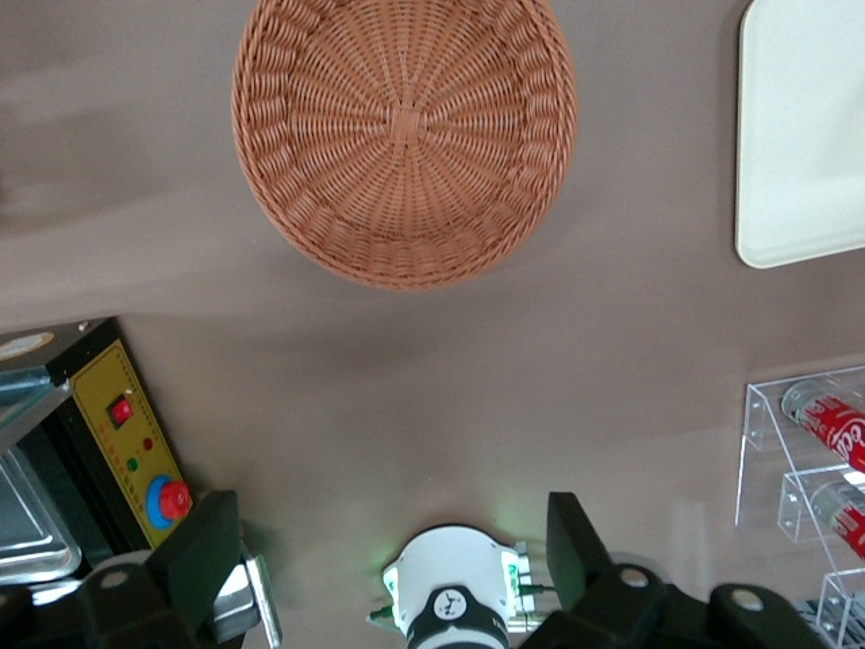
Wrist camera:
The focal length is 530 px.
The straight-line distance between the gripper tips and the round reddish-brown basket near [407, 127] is 40 centimeters.
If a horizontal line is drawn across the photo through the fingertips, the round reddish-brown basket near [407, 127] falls above it.
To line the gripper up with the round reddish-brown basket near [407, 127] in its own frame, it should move 1 centimeter left and 18 centimeters up.
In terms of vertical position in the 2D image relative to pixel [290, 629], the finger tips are further up.
